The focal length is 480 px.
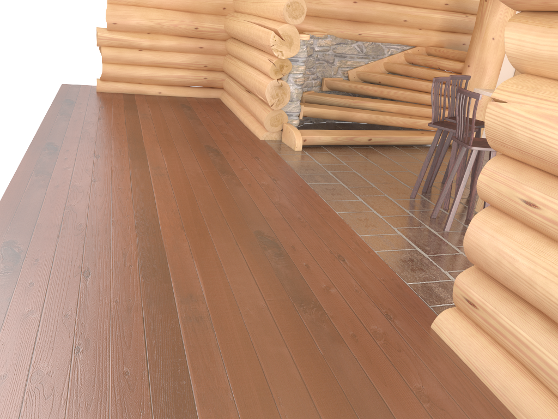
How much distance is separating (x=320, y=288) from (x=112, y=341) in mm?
1458

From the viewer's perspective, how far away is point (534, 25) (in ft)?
8.47

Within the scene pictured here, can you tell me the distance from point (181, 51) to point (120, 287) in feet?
22.9

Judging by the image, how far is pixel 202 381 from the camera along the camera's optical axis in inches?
99.0

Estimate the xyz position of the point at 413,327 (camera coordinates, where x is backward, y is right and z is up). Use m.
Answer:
(-3.16, 0.88, -0.77)

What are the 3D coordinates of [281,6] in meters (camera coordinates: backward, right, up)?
(-6.39, 0.03, 2.68)

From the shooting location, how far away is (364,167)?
6.36 meters

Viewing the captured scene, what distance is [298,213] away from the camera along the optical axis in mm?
4707

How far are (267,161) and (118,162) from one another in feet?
5.90

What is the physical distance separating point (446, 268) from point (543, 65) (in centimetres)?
189

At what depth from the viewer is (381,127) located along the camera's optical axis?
881cm

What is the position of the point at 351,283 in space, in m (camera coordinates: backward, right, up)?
(-3.58, 0.54, -0.55)

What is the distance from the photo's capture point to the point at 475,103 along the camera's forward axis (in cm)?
420

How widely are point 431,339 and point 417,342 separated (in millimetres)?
120

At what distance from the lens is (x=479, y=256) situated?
2.84 m

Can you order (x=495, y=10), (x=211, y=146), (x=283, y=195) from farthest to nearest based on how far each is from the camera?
(x=495, y=10), (x=211, y=146), (x=283, y=195)

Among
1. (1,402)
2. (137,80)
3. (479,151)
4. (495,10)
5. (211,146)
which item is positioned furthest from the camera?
(137,80)

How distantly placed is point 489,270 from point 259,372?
144cm

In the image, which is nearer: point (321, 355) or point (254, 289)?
point (321, 355)

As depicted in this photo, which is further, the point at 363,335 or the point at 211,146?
the point at 211,146

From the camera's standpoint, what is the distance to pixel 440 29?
28.2 feet

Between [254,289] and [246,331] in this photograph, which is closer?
[246,331]

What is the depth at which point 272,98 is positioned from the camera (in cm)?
681
